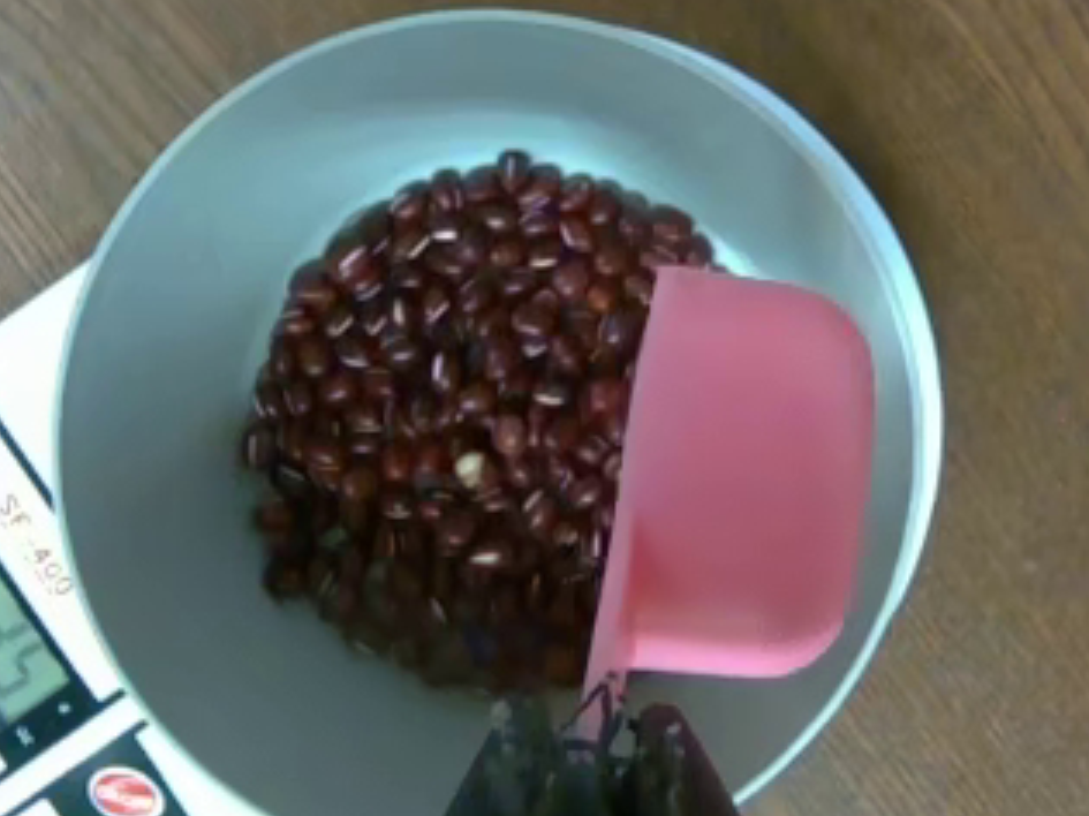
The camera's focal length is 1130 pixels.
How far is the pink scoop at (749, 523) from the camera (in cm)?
11.5
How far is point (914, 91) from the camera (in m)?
0.241
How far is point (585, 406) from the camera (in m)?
0.189
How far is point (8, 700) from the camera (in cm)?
22.1
